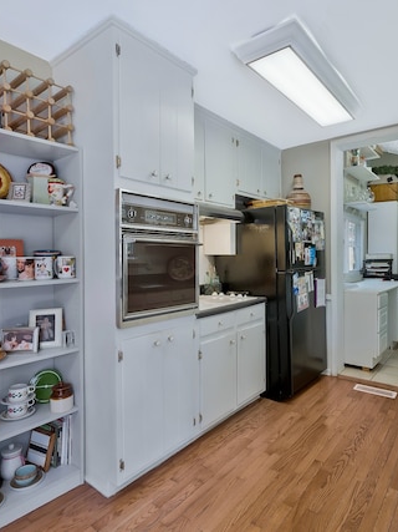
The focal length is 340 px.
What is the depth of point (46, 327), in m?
1.881
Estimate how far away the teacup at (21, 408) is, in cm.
174.1
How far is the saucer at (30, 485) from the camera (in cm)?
176.9
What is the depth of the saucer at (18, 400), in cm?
177.1
